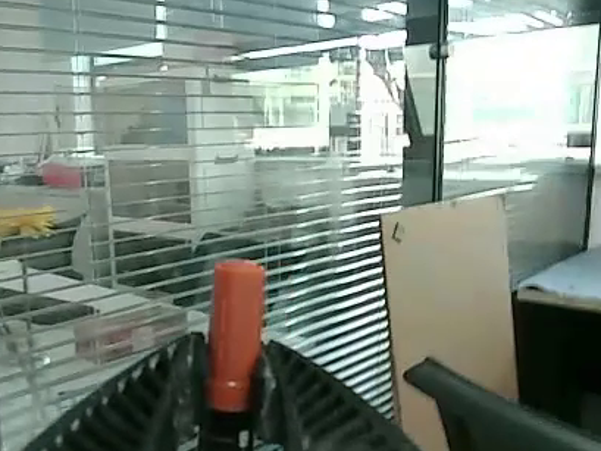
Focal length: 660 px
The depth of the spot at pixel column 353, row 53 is 108.8 centimetres.
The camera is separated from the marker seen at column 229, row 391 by 13.0 centimetres.
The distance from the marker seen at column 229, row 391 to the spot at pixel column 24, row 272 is 62.6 centimetres.
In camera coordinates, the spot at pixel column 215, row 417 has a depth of 13.1 centimetres.
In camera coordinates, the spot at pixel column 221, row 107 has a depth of 88.5 centimetres.
